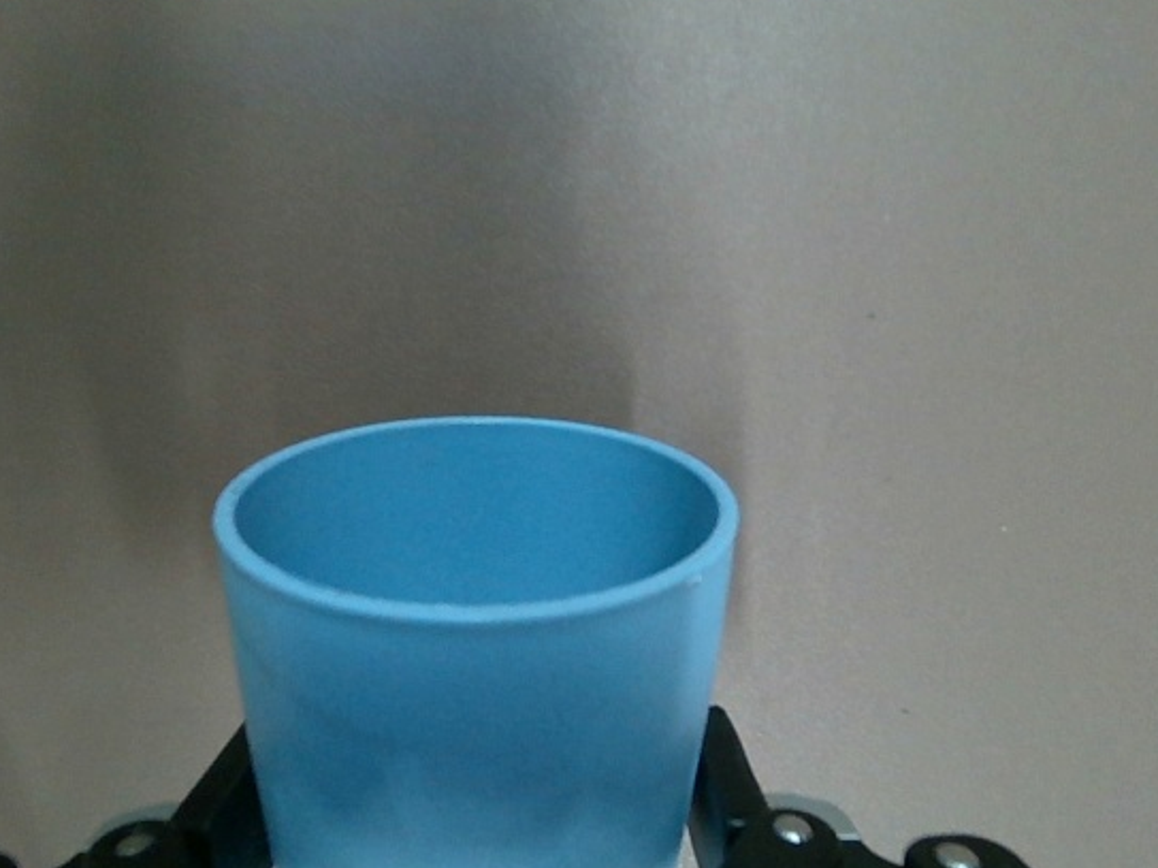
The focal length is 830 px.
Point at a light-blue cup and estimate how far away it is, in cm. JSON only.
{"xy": [491, 734], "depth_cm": 10.6}
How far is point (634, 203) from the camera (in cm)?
17.2
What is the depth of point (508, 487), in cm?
16.8
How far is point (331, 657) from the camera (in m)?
0.106
